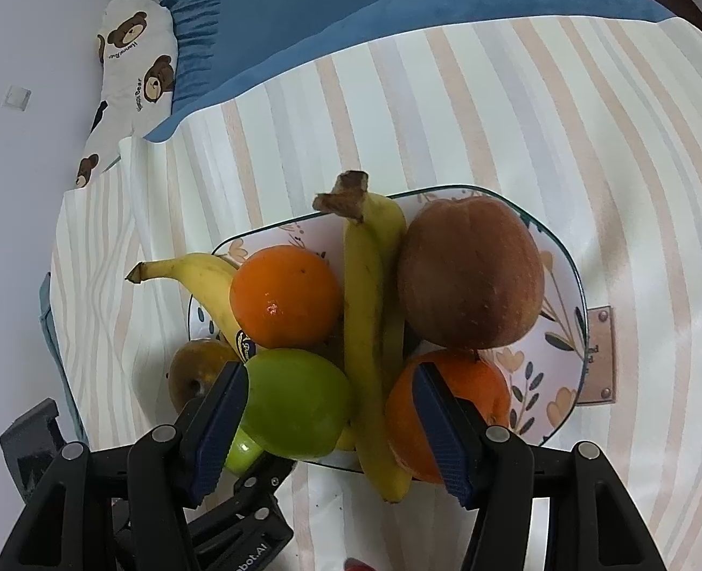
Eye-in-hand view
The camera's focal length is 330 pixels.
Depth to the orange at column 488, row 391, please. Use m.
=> 0.128 metres
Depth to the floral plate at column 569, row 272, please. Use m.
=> 0.131 metres
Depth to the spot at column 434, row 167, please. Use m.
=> 0.179 metres
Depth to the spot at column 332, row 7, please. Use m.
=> 0.585 metres
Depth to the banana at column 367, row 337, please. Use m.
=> 0.163 metres
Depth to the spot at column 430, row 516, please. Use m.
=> 0.169 metres
